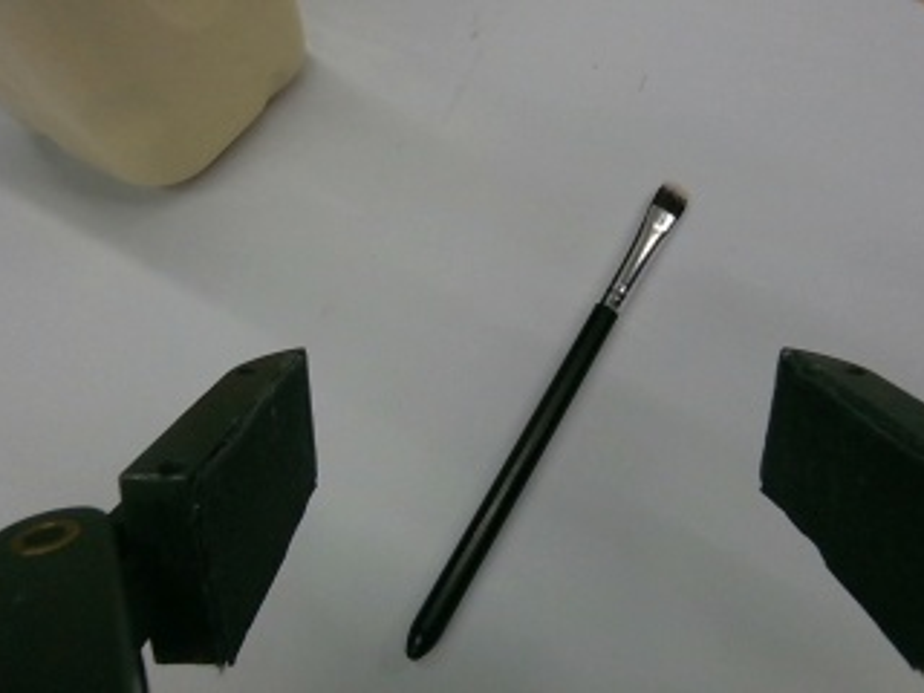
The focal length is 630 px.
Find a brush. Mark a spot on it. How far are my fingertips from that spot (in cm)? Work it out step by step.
Where the fingertips would meet: at (532, 394), depth: about 11.2 cm
Brush: at (538, 425), depth: about 16.6 cm
Ahead = object depth - fingertip depth = 16.6 - 11.2 = 5.4 cm
Right of the fingertips: about 0.6 cm
Down from the fingertips: about 1.2 cm
Distance = sqrt(ahead^2 + right^2 + down^2) = sqrt(5.4^2 + 0.6^2 + 1.2^2) = 5.6 cm
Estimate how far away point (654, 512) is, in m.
0.159
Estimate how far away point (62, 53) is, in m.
0.146
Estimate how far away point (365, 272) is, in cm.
18.7
